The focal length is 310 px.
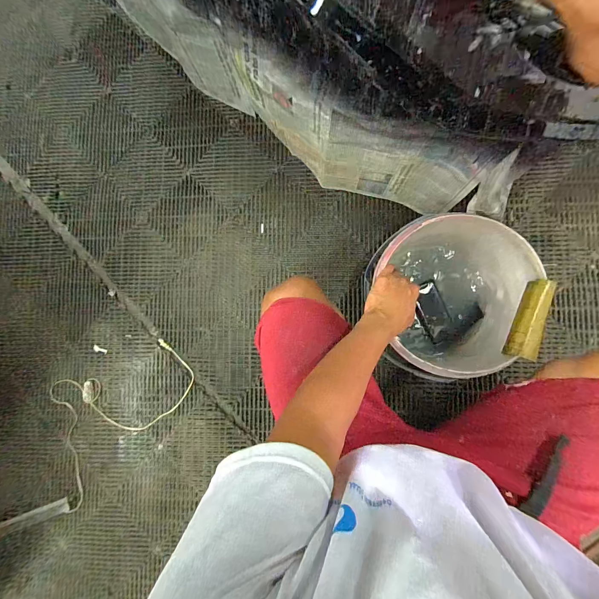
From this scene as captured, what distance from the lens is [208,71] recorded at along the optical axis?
67.9 centimetres

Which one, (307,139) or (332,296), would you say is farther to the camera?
(332,296)

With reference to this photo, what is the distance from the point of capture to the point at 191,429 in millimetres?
891

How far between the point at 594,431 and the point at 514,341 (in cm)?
16.4

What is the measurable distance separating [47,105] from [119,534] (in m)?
1.348

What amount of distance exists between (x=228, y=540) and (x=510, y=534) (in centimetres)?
25.0

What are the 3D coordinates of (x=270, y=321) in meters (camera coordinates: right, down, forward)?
(-0.052, 0.041, 0.558)

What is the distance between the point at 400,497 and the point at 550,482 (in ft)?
0.966

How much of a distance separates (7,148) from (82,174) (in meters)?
0.286

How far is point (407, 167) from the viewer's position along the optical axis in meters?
0.585

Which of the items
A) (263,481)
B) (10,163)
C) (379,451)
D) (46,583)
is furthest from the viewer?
(10,163)

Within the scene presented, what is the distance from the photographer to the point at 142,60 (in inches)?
39.77

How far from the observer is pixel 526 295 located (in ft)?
1.811

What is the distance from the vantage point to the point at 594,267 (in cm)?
81.9

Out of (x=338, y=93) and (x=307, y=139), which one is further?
(x=307, y=139)

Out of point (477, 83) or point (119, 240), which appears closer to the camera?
point (477, 83)

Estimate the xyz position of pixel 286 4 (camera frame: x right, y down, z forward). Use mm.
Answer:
(-14, -315, 328)

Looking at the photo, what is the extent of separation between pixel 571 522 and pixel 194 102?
130.2 cm

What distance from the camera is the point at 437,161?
0.536 m

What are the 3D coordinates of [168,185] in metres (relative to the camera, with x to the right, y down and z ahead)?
(-0.409, -0.354, 0.958)

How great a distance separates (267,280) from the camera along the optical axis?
907 mm

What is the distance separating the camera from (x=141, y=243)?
37.09 inches

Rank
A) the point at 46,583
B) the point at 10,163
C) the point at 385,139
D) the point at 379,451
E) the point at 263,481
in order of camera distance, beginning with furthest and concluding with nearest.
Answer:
the point at 10,163, the point at 46,583, the point at 385,139, the point at 379,451, the point at 263,481
